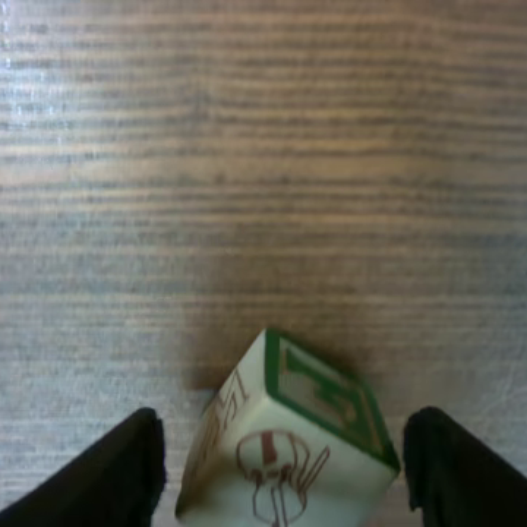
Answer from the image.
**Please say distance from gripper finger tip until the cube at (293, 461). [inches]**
~0.5 inches.

